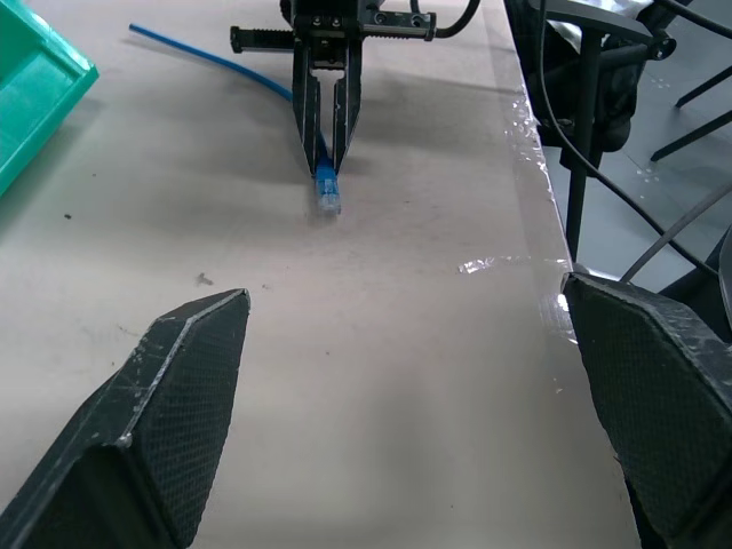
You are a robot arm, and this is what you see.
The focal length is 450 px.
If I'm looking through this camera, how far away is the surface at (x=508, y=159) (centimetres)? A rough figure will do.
25 centimetres

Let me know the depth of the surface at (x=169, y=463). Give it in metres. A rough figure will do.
0.06 metres

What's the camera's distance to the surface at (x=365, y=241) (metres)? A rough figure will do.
0.20 metres

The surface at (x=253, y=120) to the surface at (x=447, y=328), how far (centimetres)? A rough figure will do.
16 centimetres

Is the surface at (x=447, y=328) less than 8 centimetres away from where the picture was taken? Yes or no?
no

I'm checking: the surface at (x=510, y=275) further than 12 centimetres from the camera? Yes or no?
yes

